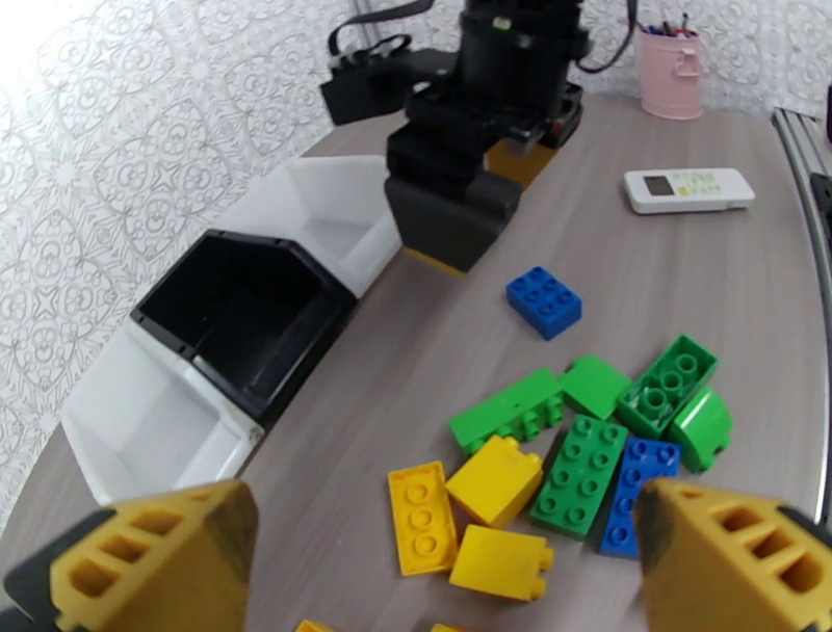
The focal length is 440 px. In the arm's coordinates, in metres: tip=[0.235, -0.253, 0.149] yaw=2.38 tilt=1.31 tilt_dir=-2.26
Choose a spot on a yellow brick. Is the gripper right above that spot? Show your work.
Yellow brick: pixel (500, 477)
Going straight down, the gripper lands at: (500, 583)
Offset right in the picture ≈ 0.004 m
Offset up in the picture ≈ 0.055 m
Picture right, in the arm's axes = (cos(yaw), sin(yaw)) = (cos(2.38), sin(2.38)) = (-0.724, 0.690)
Picture up, in the arm's axes = (-sin(yaw), cos(yaw)) = (-0.690, -0.724)
Move = offset right × picture right + offset up × picture up = 0.004 × (-0.724, 0.690) + 0.055 × (-0.690, -0.724) = (-0.041, -0.037) m
Target = tip + move = (0.235, -0.253) + (-0.041, -0.037) = (0.194, -0.290) m
Length of the move = √((-0.041)² + (-0.037)²) = 0.055 m
Lined up (within 0.02 m)? 0.055 ≥ 0.02, so no
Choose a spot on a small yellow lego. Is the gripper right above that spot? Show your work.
Small yellow lego: pixel (425, 529)
Going straight down, the gripper lands at: (500, 583)
Offset right in the picture ≈ -0.040 m
Offset up in the picture ≈ 0.038 m
Picture right, in the arm's axes = (cos(yaw), sin(yaw)) = (cos(2.38), sin(2.38)) = (-0.724, 0.690)
Picture up, in the arm's axes = (-sin(yaw), cos(yaw)) = (-0.690, -0.724)
Move = offset right × picture right + offset up × picture up = -0.040 × (-0.724, 0.690) + 0.038 × (-0.690, -0.724) = (0.003, -0.055) m
Target = tip + move = (0.235, -0.253) + (0.003, -0.055) = (0.238, -0.308) m
Length of the move = √(0.003² + (-0.055)²) = 0.055 m
Lined up (within 0.02 m)? 0.055 ≥ 0.02, so no
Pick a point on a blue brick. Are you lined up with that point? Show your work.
Blue brick: pixel (544, 301)
Going straight down, the gripper lands at: (500, 583)
Offset right in the picture ≈ 0.045 m
Offset up in the picture ≈ 0.179 m
Picture right, in the arm's axes = (cos(yaw), sin(yaw)) = (cos(2.38), sin(2.38)) = (-0.724, 0.690)
Picture up, in the arm's axes = (-sin(yaw), cos(yaw)) = (-0.690, -0.724)
Move = offset right × picture right + offset up × picture up = 0.045 × (-0.724, 0.690) + 0.179 × (-0.690, -0.724) = (-0.156, -0.099) m
Target = tip + move = (0.235, -0.253) + (-0.156, -0.099) = (0.079, -0.352) m
Length of the move = √((-0.156)² + (-0.099)²) = 0.185 m
Lined up (within 0.02 m)? 0.185 ≥ 0.02, so no
